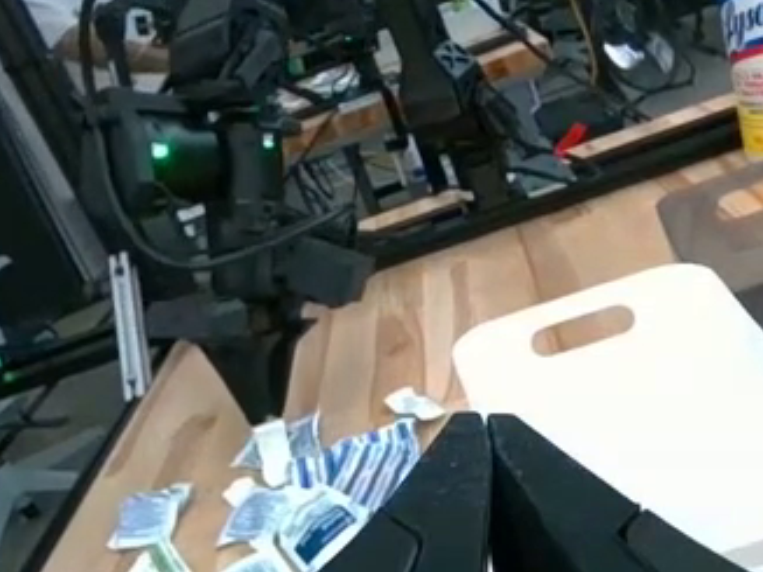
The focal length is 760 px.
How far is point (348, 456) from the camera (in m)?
0.485
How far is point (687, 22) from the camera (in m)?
4.274
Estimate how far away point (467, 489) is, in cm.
8.1
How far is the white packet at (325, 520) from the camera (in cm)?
41.6
